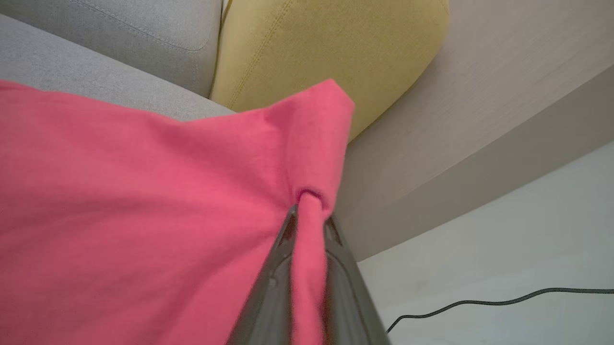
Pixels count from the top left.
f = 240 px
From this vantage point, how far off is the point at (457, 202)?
roughly 0.498 m
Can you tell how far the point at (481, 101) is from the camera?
roughly 0.369 m
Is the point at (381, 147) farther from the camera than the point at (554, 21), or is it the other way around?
the point at (381, 147)
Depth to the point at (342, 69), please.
roughly 0.404 m
